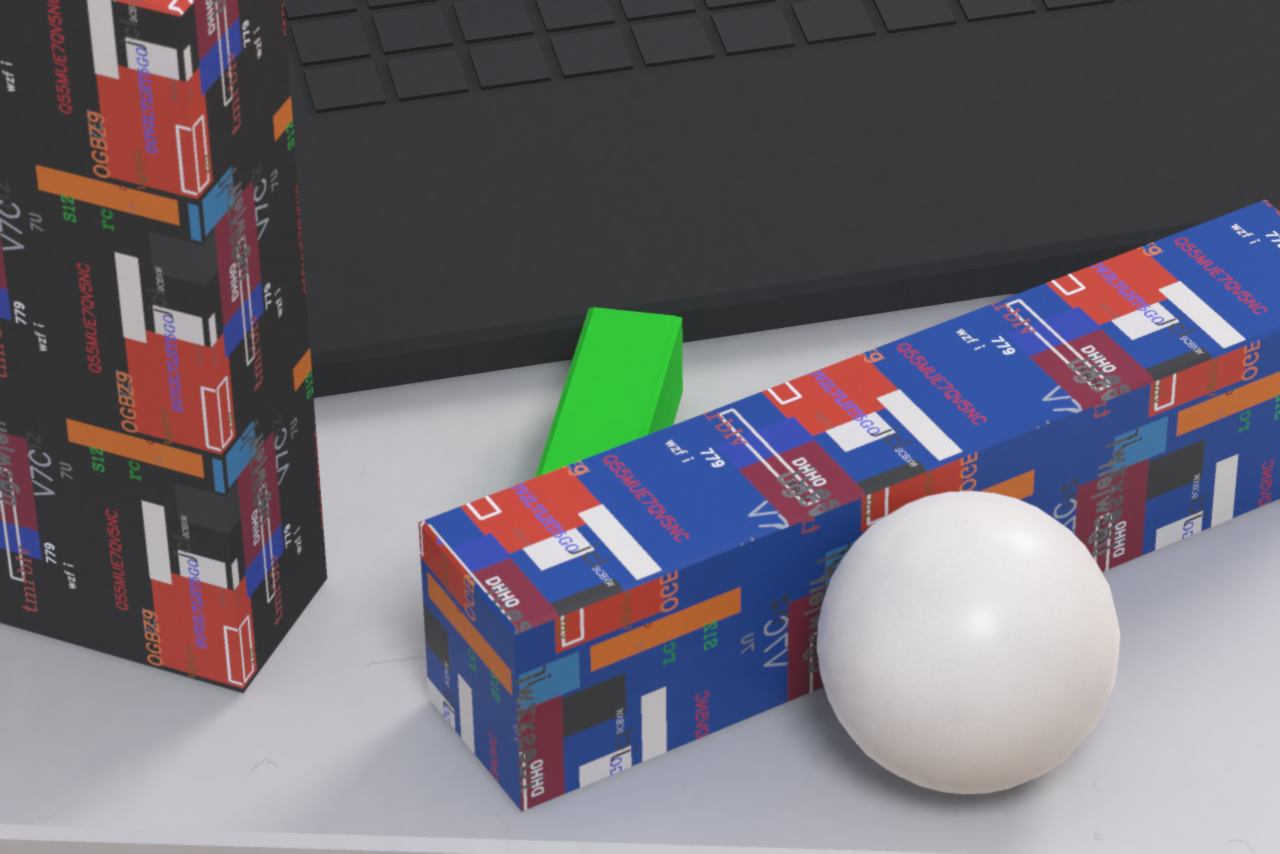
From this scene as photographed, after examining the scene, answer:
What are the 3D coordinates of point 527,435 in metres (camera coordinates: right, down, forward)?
(-0.024, 0.002, 0.949)

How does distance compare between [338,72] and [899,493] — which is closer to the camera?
[899,493]

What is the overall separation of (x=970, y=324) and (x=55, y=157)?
0.191m

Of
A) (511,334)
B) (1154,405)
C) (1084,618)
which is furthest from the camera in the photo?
(511,334)

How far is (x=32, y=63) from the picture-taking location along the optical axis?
2.650ft

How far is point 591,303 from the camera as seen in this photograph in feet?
3.162

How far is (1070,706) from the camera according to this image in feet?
2.739

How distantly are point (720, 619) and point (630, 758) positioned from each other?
3.3cm

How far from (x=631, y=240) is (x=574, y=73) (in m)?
0.063

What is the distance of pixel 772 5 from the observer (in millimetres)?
1050

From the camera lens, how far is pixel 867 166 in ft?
3.284

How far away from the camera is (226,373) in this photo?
84.2 centimetres

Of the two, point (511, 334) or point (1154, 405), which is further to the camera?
point (511, 334)

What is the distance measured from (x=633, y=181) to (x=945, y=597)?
198mm

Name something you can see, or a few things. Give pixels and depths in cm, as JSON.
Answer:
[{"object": "ball", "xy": [968, 642], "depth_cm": 82.6}]

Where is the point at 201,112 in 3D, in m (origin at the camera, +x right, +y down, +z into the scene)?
(-0.078, -0.056, 0.804)

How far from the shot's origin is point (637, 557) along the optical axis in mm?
847

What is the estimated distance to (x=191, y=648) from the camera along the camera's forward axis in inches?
34.85
